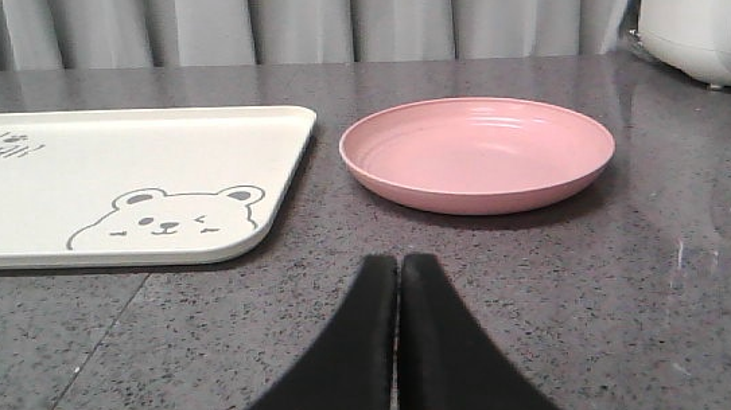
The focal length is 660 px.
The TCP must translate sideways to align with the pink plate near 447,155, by 4 centimeters to the right.
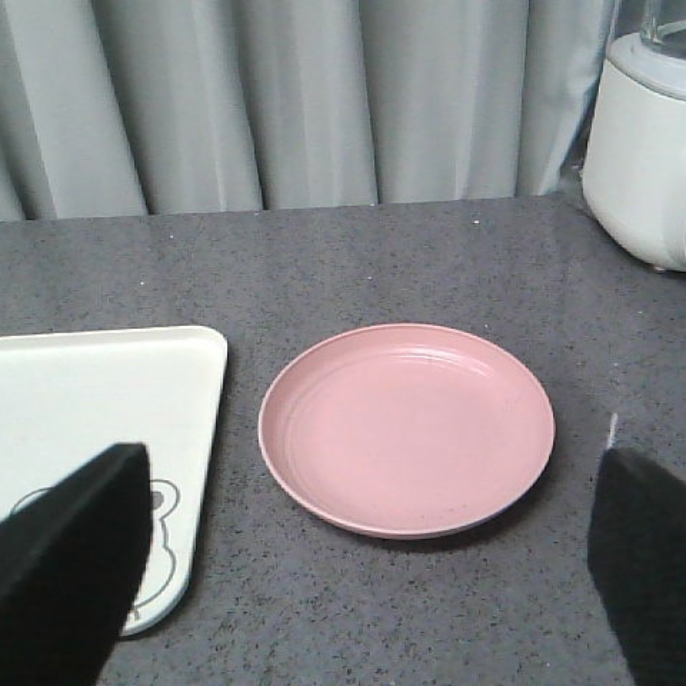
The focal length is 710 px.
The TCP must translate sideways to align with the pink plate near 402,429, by 2 centimeters to the right.
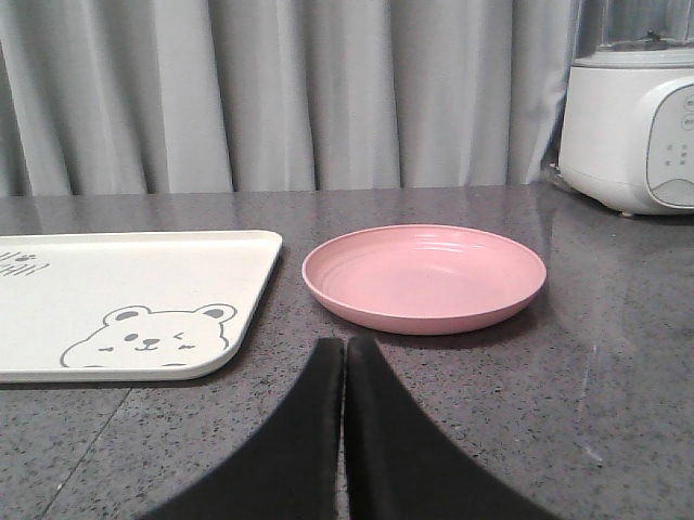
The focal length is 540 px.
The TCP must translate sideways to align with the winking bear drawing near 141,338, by 15 centimeters to the left.
